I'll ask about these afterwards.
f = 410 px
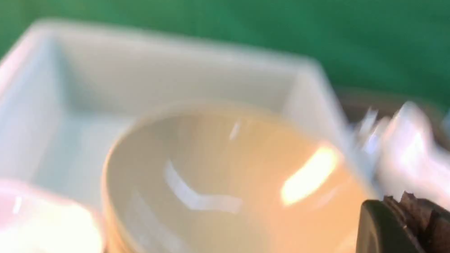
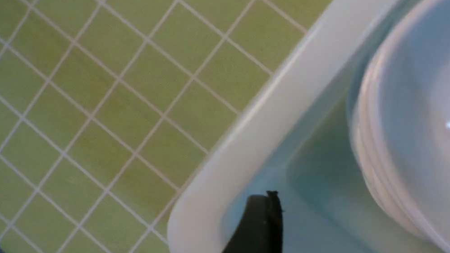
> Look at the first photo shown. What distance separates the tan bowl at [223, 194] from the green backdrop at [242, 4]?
Around 29.5 cm.
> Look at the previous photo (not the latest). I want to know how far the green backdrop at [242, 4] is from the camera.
About 56.5 cm from the camera.
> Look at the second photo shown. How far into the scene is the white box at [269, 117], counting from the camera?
15.9 cm.
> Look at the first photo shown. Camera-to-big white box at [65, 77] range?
56.6 cm from the camera.
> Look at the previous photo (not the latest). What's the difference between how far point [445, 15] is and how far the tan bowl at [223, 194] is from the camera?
It's 19.5 cm deeper.
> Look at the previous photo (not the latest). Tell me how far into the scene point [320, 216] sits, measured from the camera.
About 34.8 cm from the camera.
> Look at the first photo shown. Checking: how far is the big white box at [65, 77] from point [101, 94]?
5.2 cm or so.
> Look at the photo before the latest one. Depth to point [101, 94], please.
Around 58.8 cm.
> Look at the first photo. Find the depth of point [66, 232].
Point [66, 232] sits about 32.9 cm away.
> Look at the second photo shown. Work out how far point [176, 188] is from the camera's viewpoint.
31.4 cm from the camera.
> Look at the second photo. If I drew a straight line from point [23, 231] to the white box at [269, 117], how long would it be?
It's about 27.9 cm.
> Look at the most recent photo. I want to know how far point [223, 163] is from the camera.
The depth is 16.4 cm.
